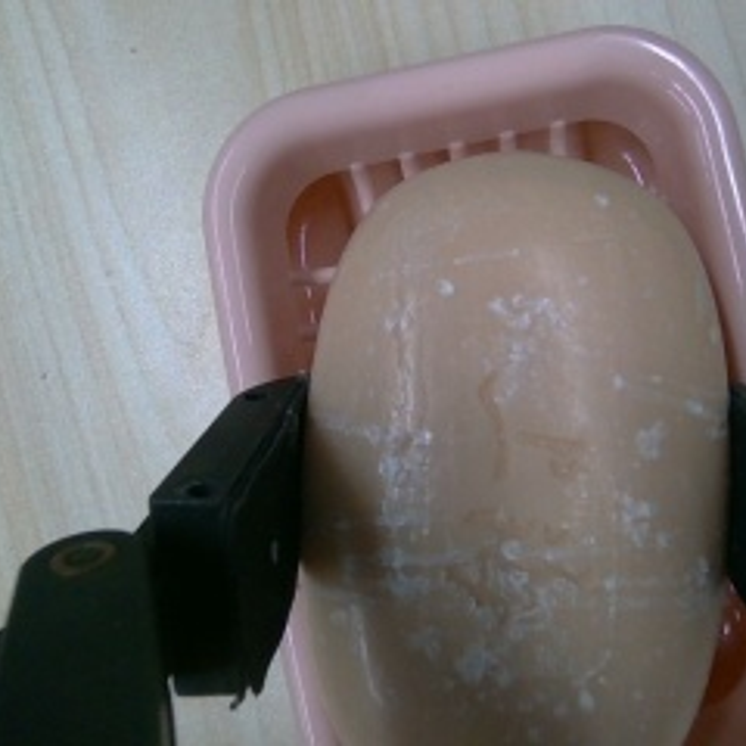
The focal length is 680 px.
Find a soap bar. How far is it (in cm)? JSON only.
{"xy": [517, 449], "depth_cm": 7.2}
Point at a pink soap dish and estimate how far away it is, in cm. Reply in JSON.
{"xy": [595, 94], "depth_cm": 10.6}
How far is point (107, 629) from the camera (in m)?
0.05
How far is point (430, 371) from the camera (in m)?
0.07
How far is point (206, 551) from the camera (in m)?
0.06
